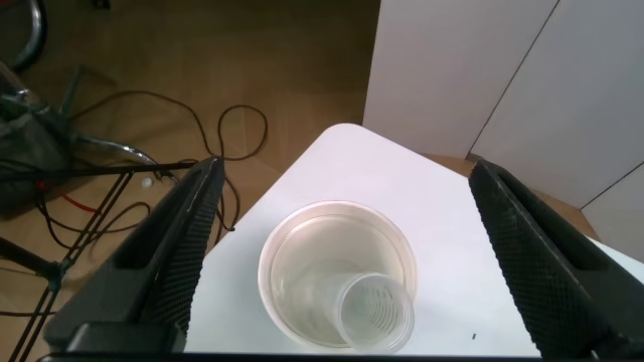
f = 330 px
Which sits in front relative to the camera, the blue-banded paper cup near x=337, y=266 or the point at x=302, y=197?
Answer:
the blue-banded paper cup near x=337, y=266
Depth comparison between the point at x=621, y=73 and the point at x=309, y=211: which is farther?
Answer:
the point at x=621, y=73
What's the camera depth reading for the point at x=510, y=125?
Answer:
995 millimeters
